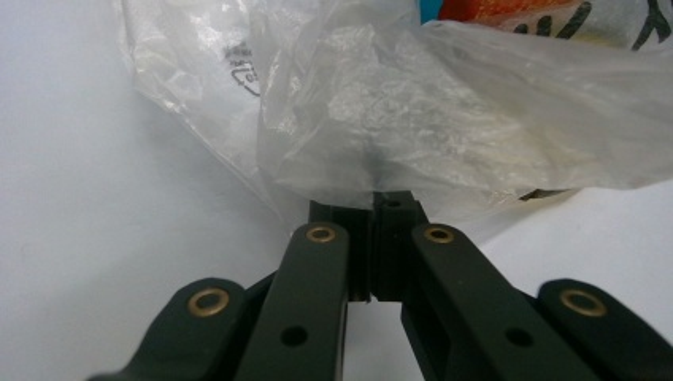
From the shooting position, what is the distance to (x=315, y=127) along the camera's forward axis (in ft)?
0.333

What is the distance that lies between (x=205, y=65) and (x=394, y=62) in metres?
0.067

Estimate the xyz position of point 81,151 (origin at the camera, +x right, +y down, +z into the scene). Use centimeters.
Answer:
(-8.7, -1.3, 11.7)

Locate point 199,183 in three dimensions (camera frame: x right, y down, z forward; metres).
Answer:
(-0.046, -0.002, 0.117)

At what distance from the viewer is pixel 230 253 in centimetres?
11.6

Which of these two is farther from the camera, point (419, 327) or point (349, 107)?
point (349, 107)

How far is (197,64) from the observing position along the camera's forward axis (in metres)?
0.120

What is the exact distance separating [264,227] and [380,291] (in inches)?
1.66

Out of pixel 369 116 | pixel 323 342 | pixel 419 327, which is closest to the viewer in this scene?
pixel 323 342

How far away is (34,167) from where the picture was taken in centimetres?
11.2

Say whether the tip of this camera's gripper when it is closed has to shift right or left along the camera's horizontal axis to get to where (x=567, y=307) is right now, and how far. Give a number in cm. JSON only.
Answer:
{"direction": "right", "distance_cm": 2.9}

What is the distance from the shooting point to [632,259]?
140 mm

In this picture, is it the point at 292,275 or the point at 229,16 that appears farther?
the point at 229,16

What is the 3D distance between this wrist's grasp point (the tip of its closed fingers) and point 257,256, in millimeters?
41

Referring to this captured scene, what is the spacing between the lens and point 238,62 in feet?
0.401

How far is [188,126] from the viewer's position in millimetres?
111

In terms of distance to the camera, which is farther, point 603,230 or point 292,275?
point 603,230

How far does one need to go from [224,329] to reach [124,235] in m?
0.074

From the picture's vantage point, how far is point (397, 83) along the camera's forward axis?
3.96 inches

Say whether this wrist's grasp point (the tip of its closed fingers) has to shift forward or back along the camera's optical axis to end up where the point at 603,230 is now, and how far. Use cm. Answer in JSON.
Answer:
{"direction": "forward", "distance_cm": 3.2}

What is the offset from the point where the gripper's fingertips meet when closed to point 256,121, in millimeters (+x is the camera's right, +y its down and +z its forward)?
(-37, -30, 3)

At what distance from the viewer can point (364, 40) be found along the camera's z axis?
0.329ft

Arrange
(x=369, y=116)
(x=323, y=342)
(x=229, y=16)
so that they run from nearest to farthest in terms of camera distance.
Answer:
1. (x=323, y=342)
2. (x=369, y=116)
3. (x=229, y=16)

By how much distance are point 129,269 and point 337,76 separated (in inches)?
3.40

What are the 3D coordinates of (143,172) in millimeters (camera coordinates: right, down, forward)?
(-67, -6, 119)

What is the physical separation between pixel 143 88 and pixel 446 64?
98 mm
